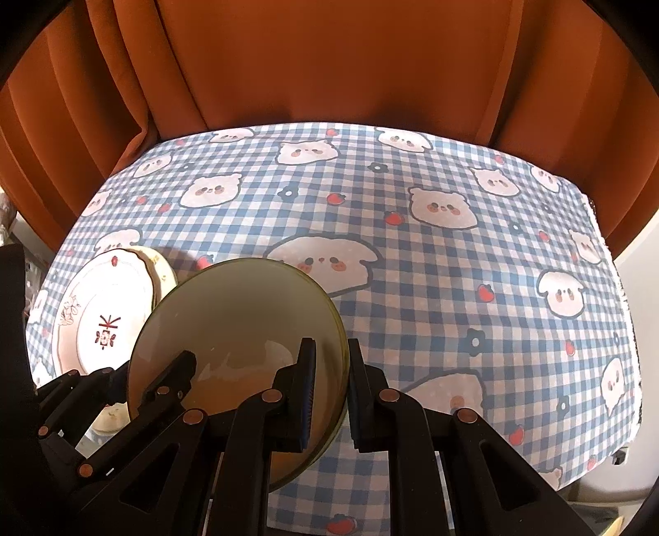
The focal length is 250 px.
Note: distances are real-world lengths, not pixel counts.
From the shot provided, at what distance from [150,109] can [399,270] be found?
1.920ft

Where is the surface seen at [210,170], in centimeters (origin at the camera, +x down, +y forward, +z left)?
(-18.7, 36.3, 19.5)

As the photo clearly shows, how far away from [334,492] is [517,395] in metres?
0.199

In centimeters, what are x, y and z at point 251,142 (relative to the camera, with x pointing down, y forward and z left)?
(-25.7, 39.8, 14.0)

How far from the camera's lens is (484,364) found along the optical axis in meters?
0.206

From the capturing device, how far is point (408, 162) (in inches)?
14.33

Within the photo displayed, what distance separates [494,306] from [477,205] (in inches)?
6.57

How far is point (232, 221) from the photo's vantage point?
299mm

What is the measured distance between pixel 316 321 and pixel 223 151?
41.5cm

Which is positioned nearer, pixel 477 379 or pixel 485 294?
pixel 477 379

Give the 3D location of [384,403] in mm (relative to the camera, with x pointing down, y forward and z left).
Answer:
(39, 73, -18)

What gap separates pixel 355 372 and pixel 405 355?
141 millimetres

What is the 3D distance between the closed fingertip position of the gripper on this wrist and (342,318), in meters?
0.106

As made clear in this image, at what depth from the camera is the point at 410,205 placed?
1.017 ft

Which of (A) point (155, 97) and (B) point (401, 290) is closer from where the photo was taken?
(B) point (401, 290)

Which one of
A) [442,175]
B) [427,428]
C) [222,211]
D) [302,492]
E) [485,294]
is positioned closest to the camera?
[427,428]

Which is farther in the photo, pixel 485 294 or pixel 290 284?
pixel 485 294

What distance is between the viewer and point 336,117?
0.415 metres

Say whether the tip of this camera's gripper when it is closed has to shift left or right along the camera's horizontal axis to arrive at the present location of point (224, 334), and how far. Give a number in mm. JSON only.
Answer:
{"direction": "left", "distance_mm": 67}

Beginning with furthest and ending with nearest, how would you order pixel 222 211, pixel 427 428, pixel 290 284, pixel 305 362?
pixel 222 211 → pixel 290 284 → pixel 305 362 → pixel 427 428

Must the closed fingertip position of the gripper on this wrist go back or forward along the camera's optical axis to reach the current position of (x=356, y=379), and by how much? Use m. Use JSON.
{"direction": "back", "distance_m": 0.042}

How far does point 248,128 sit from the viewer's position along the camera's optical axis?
432mm

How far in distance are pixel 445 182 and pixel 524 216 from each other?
0.494 feet

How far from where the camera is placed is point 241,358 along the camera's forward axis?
152 mm

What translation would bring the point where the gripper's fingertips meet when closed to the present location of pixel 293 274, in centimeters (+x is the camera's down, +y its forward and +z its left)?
(-4.1, 0.2, 1.9)

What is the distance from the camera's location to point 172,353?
0.133 meters

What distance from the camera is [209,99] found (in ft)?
1.225
